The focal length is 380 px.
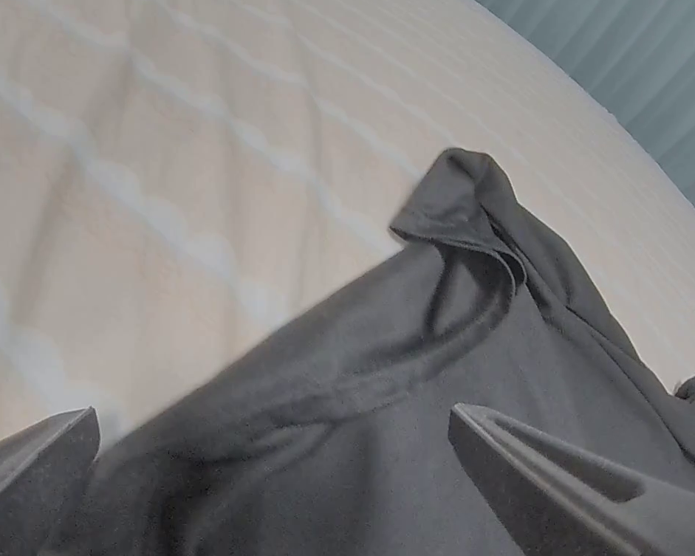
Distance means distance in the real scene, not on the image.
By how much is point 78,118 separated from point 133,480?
6.36 inches

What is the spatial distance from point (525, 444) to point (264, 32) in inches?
12.38

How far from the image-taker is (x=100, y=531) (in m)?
0.09

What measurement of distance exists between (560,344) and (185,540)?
22.9 centimetres

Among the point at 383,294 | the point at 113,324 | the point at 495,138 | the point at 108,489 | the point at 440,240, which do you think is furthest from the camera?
the point at 495,138

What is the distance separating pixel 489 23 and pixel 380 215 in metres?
0.87

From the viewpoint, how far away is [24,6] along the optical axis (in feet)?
0.51

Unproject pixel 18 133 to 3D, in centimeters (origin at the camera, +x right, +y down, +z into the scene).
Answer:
(-14.7, -6.3, 12.4)

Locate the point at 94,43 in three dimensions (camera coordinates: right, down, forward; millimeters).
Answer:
(-150, -142, 172)

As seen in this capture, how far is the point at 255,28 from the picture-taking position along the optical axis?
0.26 metres

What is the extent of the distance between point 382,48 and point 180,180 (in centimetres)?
29.8

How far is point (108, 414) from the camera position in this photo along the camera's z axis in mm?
107

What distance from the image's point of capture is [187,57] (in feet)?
0.67

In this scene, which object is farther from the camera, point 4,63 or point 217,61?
point 217,61

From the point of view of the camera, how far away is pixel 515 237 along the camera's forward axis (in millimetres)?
243

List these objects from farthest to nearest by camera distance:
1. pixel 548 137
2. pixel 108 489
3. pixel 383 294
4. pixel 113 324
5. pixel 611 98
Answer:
pixel 611 98 → pixel 548 137 → pixel 383 294 → pixel 113 324 → pixel 108 489

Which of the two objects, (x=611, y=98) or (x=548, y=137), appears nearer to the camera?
(x=548, y=137)

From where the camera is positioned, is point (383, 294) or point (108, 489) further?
point (383, 294)

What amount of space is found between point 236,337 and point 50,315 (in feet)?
0.23

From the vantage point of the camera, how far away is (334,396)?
0.474ft

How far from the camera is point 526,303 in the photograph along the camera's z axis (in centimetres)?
23.3

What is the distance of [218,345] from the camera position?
0.14 meters

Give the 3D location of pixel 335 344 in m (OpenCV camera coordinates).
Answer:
(-0.004, 0.026, 0.153)
